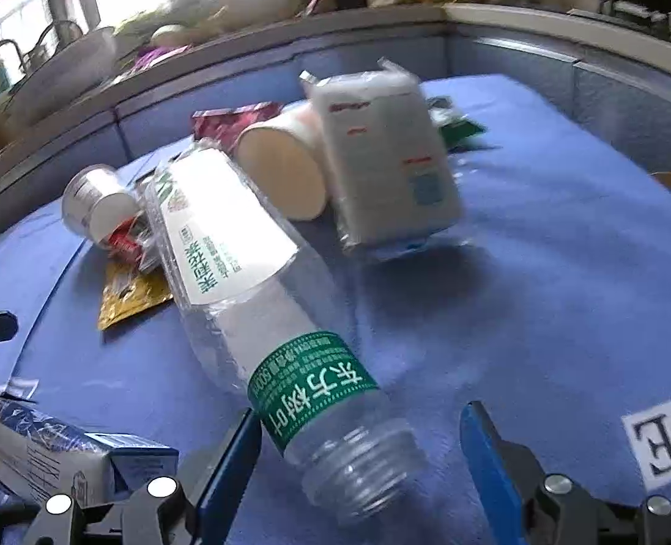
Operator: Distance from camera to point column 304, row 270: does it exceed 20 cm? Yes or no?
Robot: No
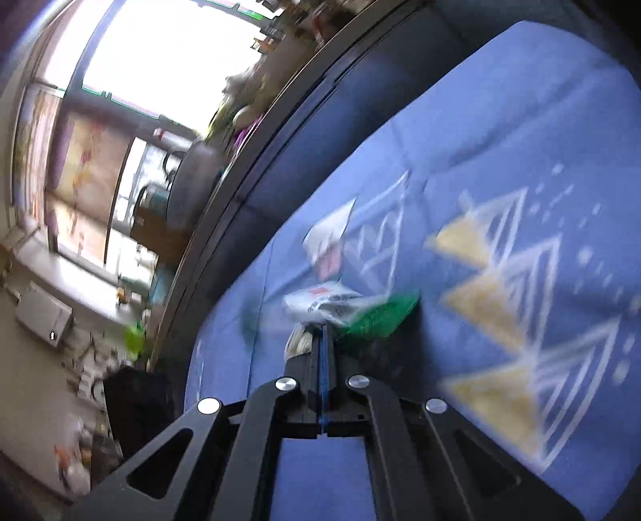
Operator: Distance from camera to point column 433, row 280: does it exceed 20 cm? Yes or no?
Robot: No
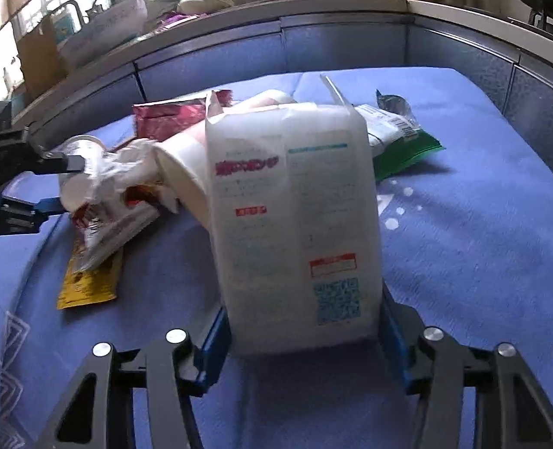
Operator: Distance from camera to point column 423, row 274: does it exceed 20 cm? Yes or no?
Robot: No
